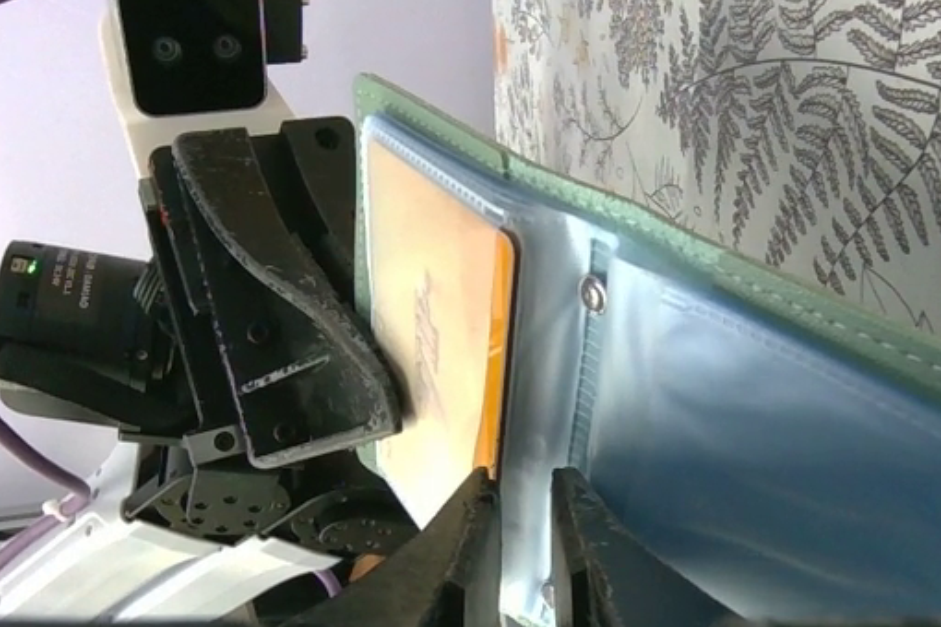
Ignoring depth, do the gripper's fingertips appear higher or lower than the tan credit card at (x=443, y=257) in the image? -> The gripper's fingertips are lower in the image.
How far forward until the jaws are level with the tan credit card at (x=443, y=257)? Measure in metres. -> The tan credit card at (x=443, y=257) lies ahead of the gripper tips, along the gripper axis, by 0.033 m.
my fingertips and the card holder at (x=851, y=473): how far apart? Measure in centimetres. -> Straight-line range from the fingertips to the card holder at (x=851, y=473): 6.7 cm.
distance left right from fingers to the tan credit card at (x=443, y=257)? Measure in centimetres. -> Seen from the wrist camera, the tan credit card at (x=443, y=257) is offset from the fingertips by 1.5 cm left.
